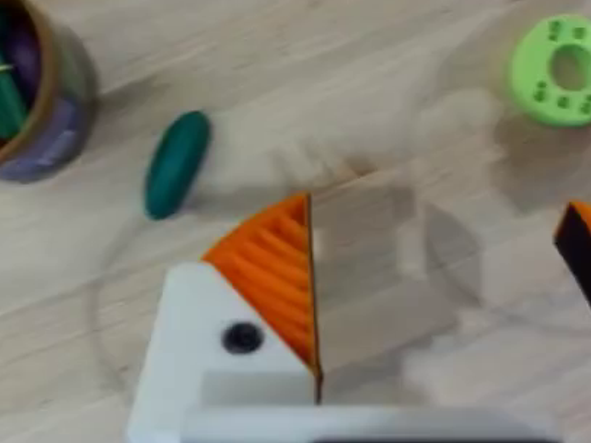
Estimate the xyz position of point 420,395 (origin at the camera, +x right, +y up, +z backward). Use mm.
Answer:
(101, -140, -422)

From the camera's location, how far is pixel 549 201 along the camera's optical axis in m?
0.442

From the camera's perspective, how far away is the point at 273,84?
461 millimetres

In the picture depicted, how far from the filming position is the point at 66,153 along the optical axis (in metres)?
0.430

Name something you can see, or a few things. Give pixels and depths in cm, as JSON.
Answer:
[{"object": "bucket", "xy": [45, 119], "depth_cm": 37.0}, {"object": "vegetable", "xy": [179, 163], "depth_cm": 40.9}]

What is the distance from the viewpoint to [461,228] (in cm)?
44.0

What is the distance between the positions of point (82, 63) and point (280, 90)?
17.5cm

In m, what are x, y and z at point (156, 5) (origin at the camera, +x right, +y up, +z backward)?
(-0.123, 0.192, -0.473)

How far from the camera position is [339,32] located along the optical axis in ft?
1.531

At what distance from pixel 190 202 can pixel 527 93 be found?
0.296m

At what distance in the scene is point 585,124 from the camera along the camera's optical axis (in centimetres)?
44.9

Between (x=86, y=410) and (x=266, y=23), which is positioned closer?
(x=86, y=410)

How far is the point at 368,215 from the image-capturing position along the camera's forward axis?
443 mm

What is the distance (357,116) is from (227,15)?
147mm

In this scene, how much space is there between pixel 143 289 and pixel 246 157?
0.457ft

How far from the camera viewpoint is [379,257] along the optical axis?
1.437 ft
